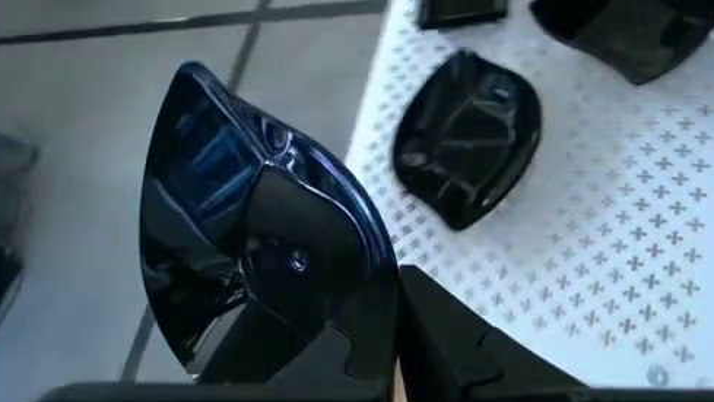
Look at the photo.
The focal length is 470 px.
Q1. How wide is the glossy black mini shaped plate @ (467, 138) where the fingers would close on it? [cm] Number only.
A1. 9.2

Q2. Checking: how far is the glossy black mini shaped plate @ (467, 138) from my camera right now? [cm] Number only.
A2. 28.8

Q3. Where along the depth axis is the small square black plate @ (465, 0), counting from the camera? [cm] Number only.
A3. 33.1

